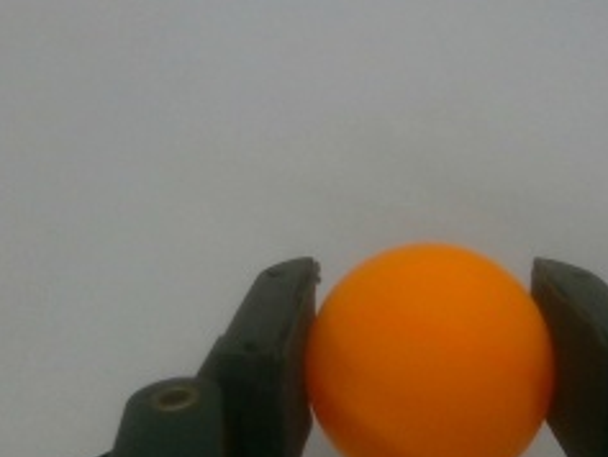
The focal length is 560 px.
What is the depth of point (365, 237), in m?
0.17
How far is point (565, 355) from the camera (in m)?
0.08
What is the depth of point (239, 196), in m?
0.18
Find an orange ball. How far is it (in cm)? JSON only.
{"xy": [429, 345], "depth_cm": 7.6}
